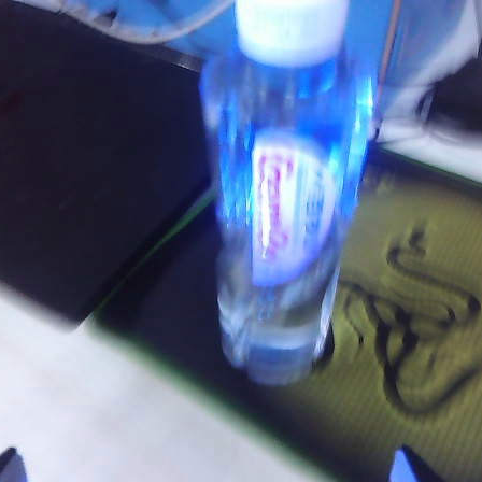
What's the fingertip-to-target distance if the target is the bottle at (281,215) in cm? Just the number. 9.0
